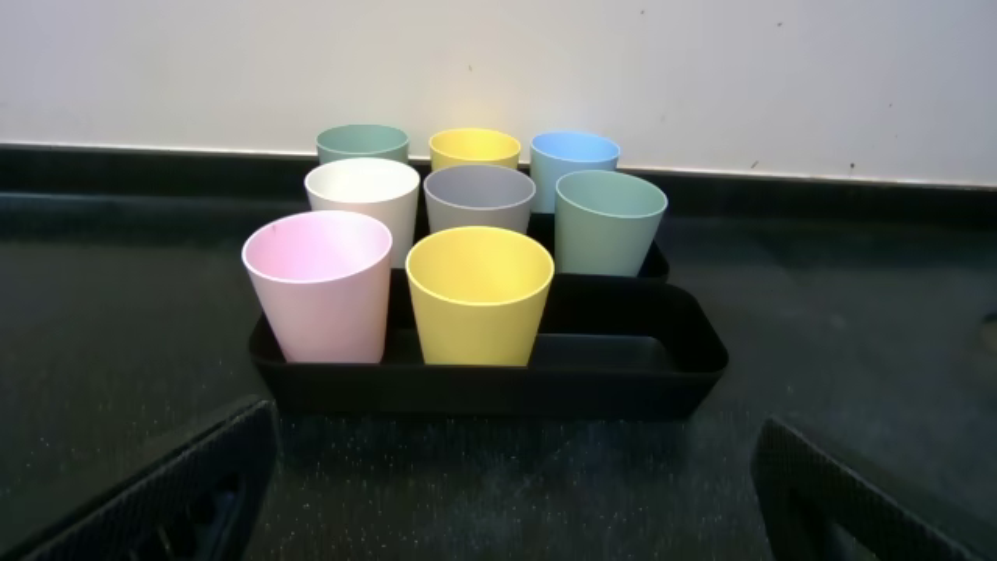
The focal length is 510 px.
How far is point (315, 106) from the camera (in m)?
0.449
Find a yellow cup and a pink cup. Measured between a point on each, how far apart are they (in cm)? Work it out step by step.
Yellow cup: pixel (479, 270), depth: about 29.2 cm
Pink cup: pixel (317, 256), depth: about 28.3 cm
Difference in the image plane: about 9.1 cm
Depth difference = 29.2 - 28.3 = 0.9 cm
Straight-line distance = sqrt(difference in the image plane^2 + depth difference^2) = sqrt(9.1^2 + 0.9^2) = 9.1 cm
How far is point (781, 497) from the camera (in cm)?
8.8
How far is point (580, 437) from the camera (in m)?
0.276
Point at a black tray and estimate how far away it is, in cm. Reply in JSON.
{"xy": [625, 332], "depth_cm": 34.0}
